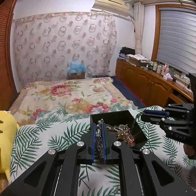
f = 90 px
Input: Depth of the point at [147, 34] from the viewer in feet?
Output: 5.0
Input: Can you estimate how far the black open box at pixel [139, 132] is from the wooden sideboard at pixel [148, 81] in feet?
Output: 4.7
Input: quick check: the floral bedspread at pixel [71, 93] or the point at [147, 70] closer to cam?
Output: floral bedspread at pixel [71, 93]
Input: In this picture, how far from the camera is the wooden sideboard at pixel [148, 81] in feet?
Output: 4.5
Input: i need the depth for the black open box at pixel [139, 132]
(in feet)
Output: 0.8
